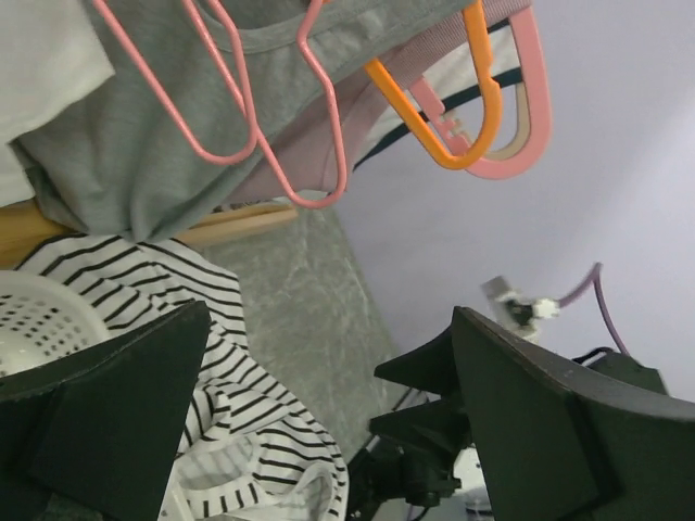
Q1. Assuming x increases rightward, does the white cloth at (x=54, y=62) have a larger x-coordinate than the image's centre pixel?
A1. no

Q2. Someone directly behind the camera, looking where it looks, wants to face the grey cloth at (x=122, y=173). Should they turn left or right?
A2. left

